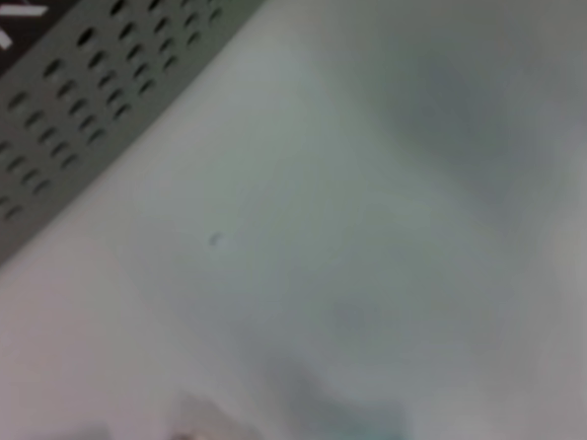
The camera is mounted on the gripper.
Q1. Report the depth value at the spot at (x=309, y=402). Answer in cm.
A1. That's 20.2 centimeters.

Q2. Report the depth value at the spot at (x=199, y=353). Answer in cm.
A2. That's 20.2 centimeters.

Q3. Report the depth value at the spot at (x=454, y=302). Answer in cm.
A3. That's 21.3 centimeters.

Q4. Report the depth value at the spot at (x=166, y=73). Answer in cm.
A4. That's 18.5 centimeters.

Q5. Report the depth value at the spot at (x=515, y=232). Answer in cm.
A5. That's 22.1 centimeters.

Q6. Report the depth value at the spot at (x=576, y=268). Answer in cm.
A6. That's 22.0 centimeters.

